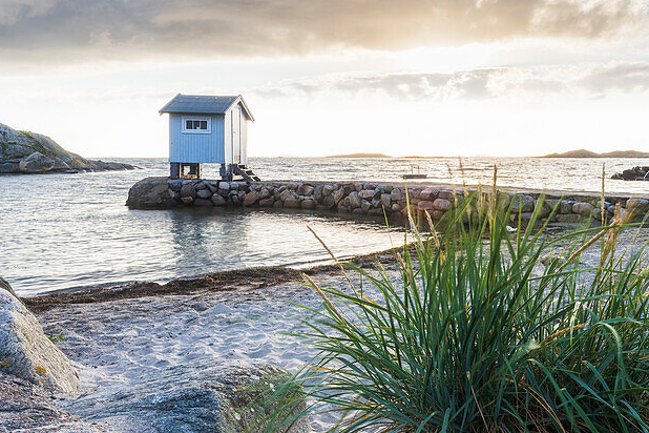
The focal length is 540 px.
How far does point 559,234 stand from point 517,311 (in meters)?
0.45

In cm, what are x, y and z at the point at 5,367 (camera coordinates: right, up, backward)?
(-197, -95, -389)

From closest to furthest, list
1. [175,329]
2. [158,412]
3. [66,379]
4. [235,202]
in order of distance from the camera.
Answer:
[158,412] → [66,379] → [175,329] → [235,202]

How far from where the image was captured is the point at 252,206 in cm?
2440

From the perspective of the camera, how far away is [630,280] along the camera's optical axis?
2176 millimetres

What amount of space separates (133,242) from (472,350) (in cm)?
1338

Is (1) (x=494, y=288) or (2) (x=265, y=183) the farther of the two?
(2) (x=265, y=183)

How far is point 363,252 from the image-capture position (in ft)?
38.0

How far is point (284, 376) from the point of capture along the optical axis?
351cm

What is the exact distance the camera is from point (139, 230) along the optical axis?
16789mm

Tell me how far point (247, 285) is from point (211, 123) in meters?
19.4

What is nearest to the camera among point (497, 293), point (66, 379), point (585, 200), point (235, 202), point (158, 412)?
point (497, 293)

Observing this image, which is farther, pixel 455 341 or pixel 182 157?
pixel 182 157

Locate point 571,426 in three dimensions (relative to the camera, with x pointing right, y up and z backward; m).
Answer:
(0.91, -0.78, -1.89)

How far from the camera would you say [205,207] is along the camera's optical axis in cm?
2480

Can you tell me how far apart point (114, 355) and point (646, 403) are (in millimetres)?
4432

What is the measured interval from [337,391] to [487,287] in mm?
1062

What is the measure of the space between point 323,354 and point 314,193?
1877 centimetres

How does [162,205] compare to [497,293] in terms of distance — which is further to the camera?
[162,205]

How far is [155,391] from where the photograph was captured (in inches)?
127

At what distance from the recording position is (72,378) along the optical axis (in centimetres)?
421

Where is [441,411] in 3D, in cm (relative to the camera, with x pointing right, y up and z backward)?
(45, -73, -201)

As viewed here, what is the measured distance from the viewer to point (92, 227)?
17.3m
